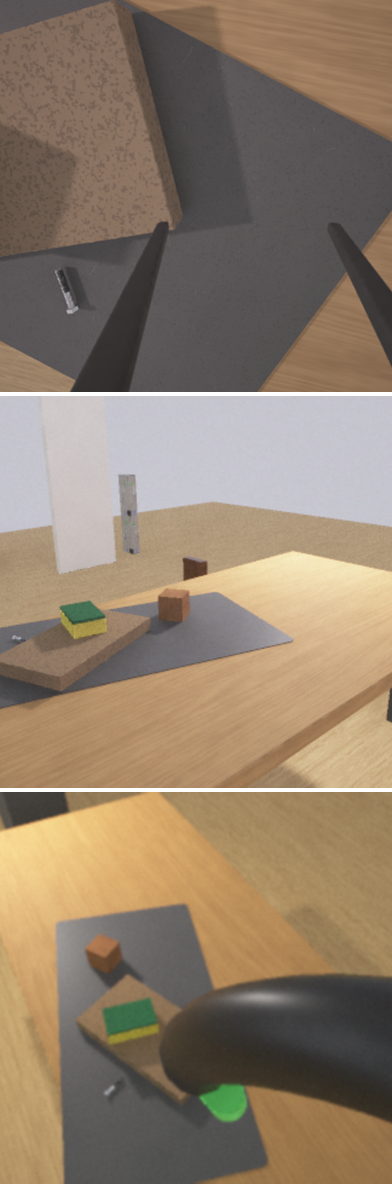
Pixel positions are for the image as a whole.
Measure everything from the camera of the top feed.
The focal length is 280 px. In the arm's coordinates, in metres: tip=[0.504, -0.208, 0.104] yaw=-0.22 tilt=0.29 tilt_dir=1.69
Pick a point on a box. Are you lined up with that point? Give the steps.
Box: pixel (51, 132)
Spot straight below the gripper: (249, 175)
Offset right in the picture: about -0.119 m
Offset up in the picture: about 0.030 m
Picture right, in the arm's axes = (cos(yaw), sin(yaw)) = (cos(-0.22), sin(-0.22)) = (0.976, -0.218)
Picture up, in the arm's axes = (-sin(yaw), cos(yaw)) = (0.218, 0.976)
Move = offset right * picture right + offset up * picture up = -0.119 * (0.976, -0.218) + 0.030 * (0.218, 0.976) = (-0.110, 0.055) m
New position = tip + move = (0.504, -0.208) + (-0.110, 0.055) = (0.394, -0.153) m
Length of the move = sqrt((-0.110)^2 + 0.055^2) = 0.123 m
Lined up (within 0.02 m)? 0.123 >= 0.02, so no
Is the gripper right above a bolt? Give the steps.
Bolt: pixel (67, 292)
Spot straight below the gripper: (249, 175)
Offset right in the picture: about -0.138 m
Offset up in the picture: about -0.095 m
Picture right, in the arm's axes = (cos(yaw), sin(yaw)) = (cos(-0.22), sin(-0.22)) = (0.976, -0.218)
Picture up, in the arm's axes = (-sin(yaw), cos(yaw)) = (0.218, 0.976)
Move = offset right * picture right + offset up * picture up = -0.138 * (0.976, -0.218) + (-0.095) * (0.218, 0.976) = (-0.155, -0.063) m
New position = tip + move = (0.504, -0.208) + (-0.155, -0.063) = (0.349, -0.271) m
Length of the move = sqrt((-0.155)^2 + (-0.063)^2) = 0.167 m
Lined up (within 0.02 m)? 0.167 >= 0.02, so no
